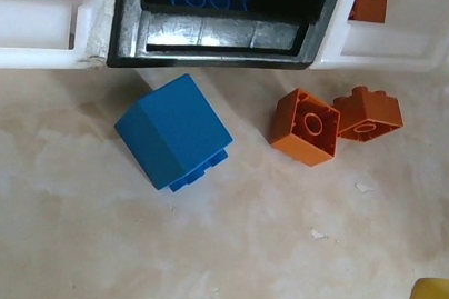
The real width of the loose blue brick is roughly 4 cm.
